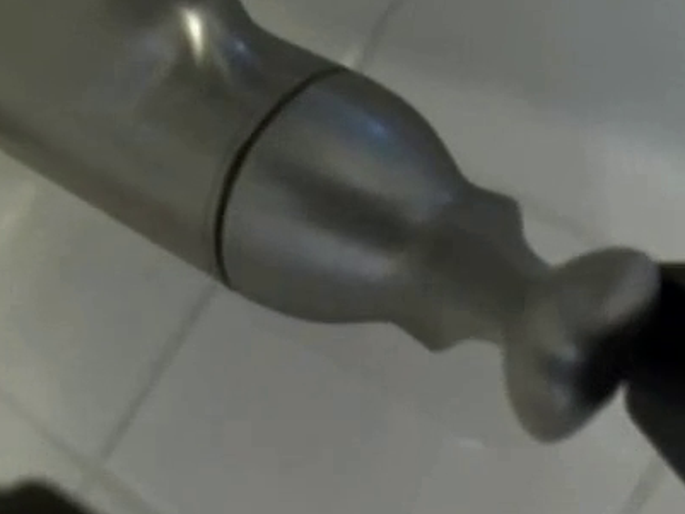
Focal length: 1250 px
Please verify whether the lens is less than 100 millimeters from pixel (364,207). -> No
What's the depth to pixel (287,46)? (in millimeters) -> 251 millimeters
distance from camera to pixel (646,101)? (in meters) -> 0.308 meters
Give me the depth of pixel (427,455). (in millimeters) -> 303 millimeters
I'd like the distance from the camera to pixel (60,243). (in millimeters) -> 360 millimeters
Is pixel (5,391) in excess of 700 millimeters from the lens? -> No
